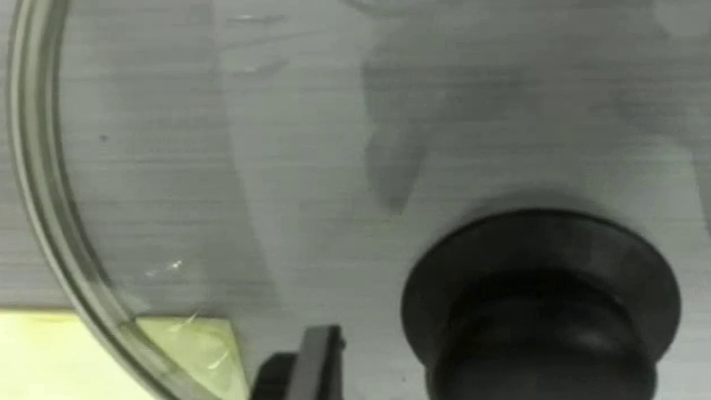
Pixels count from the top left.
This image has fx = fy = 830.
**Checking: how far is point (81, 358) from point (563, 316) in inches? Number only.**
6.4

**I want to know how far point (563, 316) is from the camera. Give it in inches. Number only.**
7.3

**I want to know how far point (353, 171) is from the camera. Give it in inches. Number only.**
8.3

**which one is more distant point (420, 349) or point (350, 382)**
point (350, 382)

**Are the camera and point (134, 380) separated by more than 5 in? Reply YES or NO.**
YES

